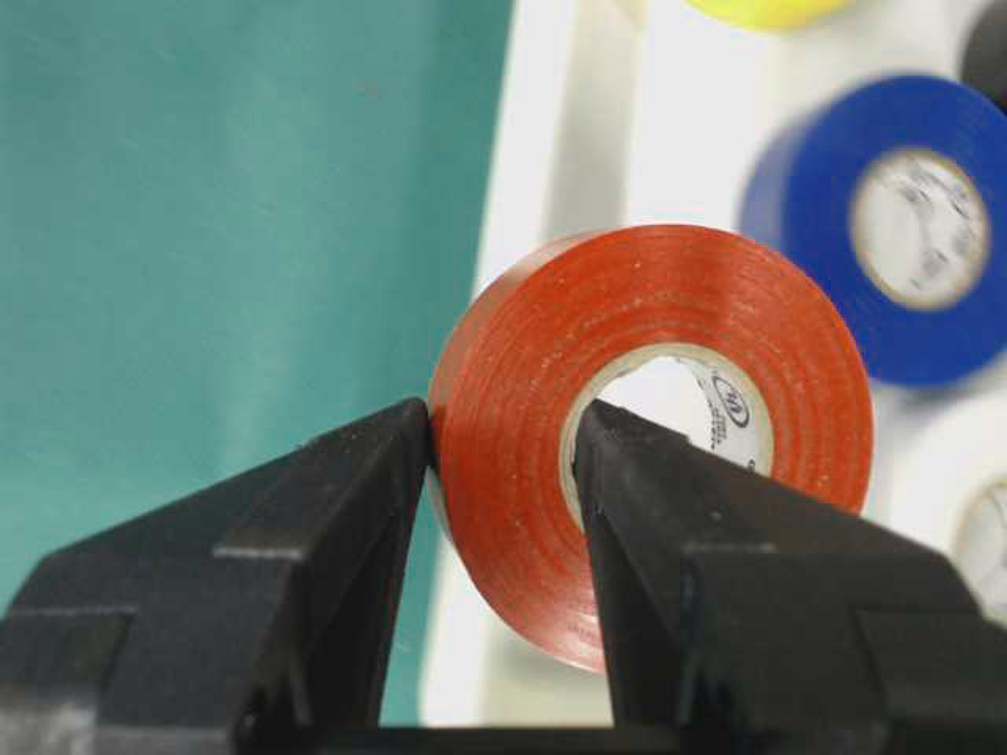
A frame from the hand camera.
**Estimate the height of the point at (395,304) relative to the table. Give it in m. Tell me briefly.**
The point at (395,304) is 0.000 metres above the table.

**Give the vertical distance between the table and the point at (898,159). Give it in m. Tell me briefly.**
Measured up from the table, the point at (898,159) is at 0.020 metres.

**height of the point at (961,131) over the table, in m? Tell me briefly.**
Measured up from the table, the point at (961,131) is at 0.020 metres.

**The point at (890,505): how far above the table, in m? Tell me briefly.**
The point at (890,505) is 0.019 metres above the table.

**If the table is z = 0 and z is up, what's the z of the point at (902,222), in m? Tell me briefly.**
Relative to the table, the height of the point at (902,222) is 0.017 metres.

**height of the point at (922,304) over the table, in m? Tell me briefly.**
The point at (922,304) is 0.020 metres above the table.

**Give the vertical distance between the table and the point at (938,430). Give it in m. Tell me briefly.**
The point at (938,430) is 0.018 metres above the table.

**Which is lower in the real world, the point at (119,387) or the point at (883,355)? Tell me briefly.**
Of the point at (119,387) and the point at (883,355), the point at (119,387) is lower.

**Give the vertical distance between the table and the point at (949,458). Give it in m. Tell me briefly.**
Measured up from the table, the point at (949,458) is at 0.019 metres.

